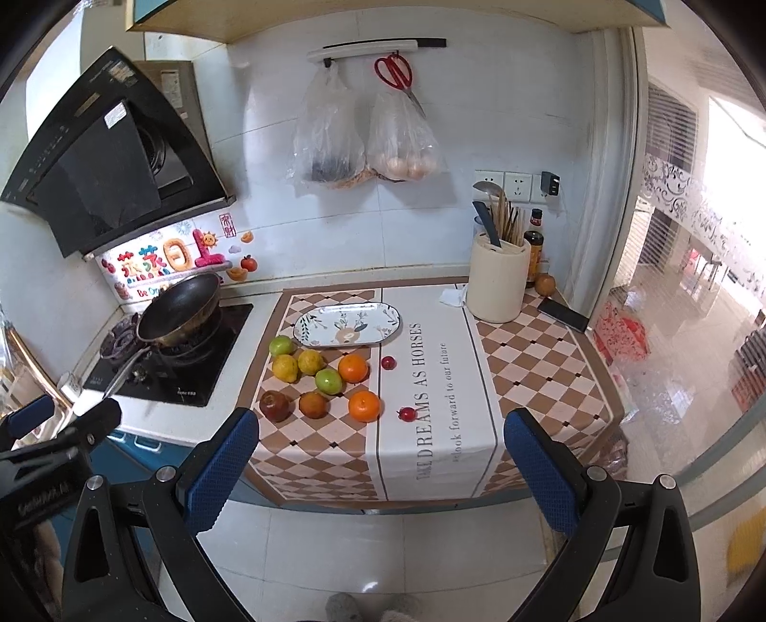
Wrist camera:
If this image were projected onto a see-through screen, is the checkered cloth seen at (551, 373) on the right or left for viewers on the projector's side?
right
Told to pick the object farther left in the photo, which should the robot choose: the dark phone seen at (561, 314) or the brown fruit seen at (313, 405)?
the brown fruit
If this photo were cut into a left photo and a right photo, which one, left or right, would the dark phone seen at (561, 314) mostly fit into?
right
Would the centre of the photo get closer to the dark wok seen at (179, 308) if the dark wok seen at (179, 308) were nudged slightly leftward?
no
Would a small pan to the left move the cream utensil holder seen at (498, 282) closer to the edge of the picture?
yes
